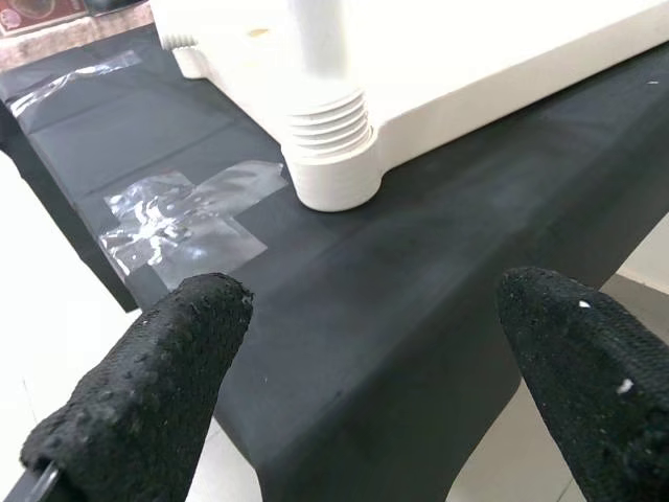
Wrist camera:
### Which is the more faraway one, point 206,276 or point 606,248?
point 606,248

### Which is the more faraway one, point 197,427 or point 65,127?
point 65,127

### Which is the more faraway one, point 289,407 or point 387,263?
point 387,263

